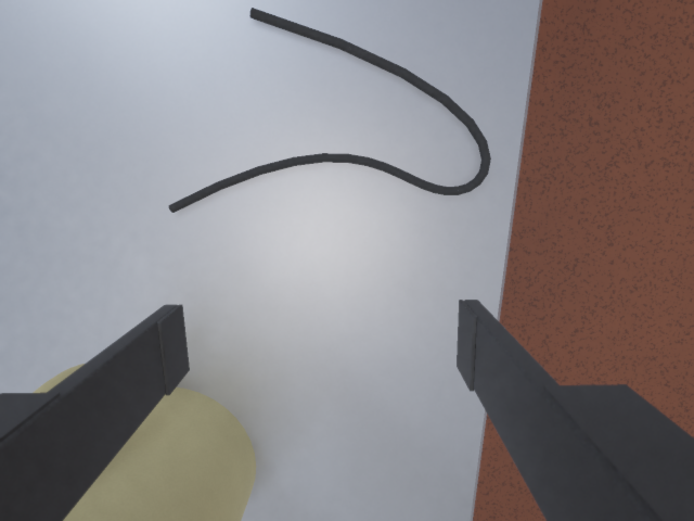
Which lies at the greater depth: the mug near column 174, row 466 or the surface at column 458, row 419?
surface at column 458, row 419

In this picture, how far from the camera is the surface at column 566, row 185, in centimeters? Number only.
102.1

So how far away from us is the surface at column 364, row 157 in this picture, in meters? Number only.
0.197

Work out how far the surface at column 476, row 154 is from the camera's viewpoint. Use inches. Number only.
7.8

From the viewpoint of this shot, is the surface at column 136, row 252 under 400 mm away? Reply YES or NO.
YES

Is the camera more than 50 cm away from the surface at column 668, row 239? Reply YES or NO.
YES

